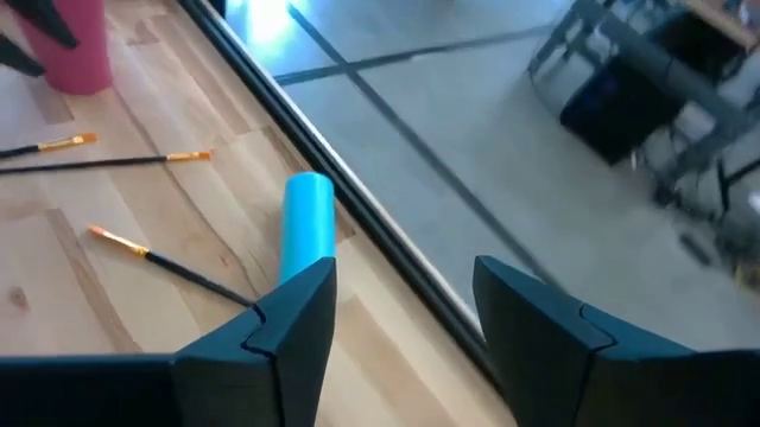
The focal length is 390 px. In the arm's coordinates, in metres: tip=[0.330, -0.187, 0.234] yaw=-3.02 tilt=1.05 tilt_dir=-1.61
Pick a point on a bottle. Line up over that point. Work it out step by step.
Bottle: at (306, 225)
Where the gripper would land: (306, 424)
Gap right in the image ≈ -0.023 m
Gap up in the image ≈ 0.150 m
Image right, in the arm's axes = (cos(yaw), sin(yaw)) = (cos(-3.02), sin(-3.02)) = (-0.993, -0.121)
Image up, in the arm's axes = (-sin(yaw), cos(yaw)) = (0.121, -0.993)
Move = gap right × image right + gap up × image up = -0.023 × (-0.993, -0.121) + 0.150 × (0.121, -0.993) = (0.041, -0.146) m
Target = tip + move = (0.330, -0.187) + (0.041, -0.146) = (0.371, -0.333) m
Length of the move = √(0.041² + (-0.146)²) = 0.152 m
Already lined up (within 0.02 m)? 0.152 ≥ 0.02, so no
